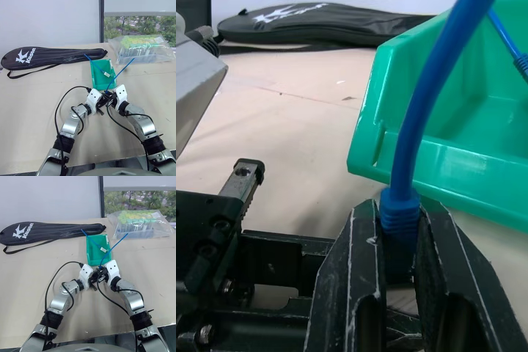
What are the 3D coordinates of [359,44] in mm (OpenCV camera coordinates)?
(13, -220, 480)

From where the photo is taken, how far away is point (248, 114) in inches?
12.64

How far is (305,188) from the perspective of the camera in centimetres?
20.8

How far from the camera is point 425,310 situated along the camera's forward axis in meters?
0.07

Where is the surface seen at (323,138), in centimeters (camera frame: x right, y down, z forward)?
(-2.6, -3.4, 26.1)

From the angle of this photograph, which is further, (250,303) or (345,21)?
(345,21)

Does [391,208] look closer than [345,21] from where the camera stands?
Yes

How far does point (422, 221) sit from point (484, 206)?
0.179 feet

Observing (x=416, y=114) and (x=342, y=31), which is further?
(x=342, y=31)

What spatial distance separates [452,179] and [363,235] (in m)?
0.07

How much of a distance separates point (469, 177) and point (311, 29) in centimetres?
47.9

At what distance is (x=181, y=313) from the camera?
0.09 m

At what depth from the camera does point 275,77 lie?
0.41 metres

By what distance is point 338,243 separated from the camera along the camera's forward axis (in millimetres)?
69

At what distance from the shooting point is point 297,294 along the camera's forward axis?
5.56 inches

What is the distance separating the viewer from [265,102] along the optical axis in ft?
1.12

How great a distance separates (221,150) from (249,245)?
167 millimetres

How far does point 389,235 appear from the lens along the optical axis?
0.255ft

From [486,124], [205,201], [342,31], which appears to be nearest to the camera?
[205,201]

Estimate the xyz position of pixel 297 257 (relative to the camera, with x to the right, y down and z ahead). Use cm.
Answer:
(-2.3, 3.4, 12.3)

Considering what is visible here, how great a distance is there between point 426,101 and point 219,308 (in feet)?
0.30

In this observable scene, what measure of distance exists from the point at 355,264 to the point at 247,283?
0.08 metres

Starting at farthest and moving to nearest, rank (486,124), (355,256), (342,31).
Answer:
(342,31)
(486,124)
(355,256)
